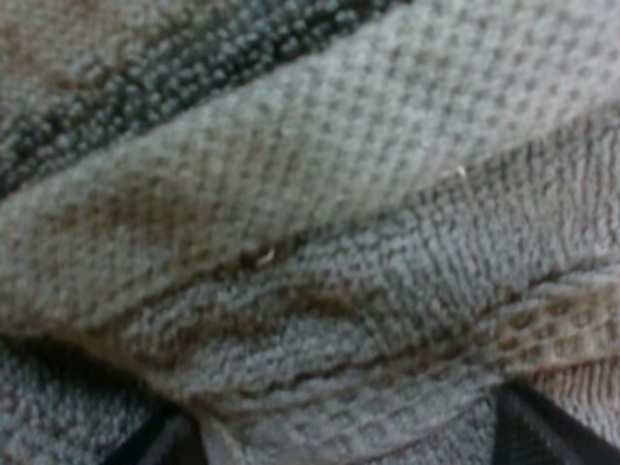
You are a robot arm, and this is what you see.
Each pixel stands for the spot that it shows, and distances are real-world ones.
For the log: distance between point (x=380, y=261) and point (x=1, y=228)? Approximately 58 millimeters.
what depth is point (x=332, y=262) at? Approximately 94 millimeters.
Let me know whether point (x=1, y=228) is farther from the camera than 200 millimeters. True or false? False.
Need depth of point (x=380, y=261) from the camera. Approximately 94 millimeters.
